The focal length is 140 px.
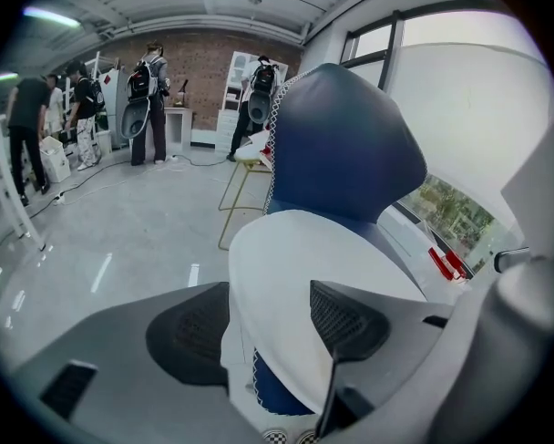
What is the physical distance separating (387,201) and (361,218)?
99 millimetres

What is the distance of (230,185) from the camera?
1384 mm

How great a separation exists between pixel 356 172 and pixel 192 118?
3467 mm

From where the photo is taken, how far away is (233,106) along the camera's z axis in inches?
85.72

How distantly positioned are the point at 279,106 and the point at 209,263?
0.72 metres

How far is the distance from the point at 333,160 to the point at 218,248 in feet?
2.37

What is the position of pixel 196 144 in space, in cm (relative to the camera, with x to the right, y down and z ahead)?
(-183.0, -175.3, 258.4)

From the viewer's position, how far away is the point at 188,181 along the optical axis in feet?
4.14

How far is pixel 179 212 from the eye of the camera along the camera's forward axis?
34.88 inches

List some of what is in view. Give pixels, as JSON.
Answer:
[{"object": "cushion", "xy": [319, 250]}]

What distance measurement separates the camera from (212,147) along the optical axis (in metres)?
2.71

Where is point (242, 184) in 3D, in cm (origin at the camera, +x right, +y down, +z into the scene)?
(-16.3, -17.8, 63.1)

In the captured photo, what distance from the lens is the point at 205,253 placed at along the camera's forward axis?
0.70 m

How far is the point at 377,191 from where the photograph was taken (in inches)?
13.26

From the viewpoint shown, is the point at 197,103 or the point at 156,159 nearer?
the point at 156,159

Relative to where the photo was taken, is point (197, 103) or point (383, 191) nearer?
point (383, 191)

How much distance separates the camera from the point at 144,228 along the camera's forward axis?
0.68 meters

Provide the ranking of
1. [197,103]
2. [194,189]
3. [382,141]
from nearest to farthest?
[382,141]
[194,189]
[197,103]
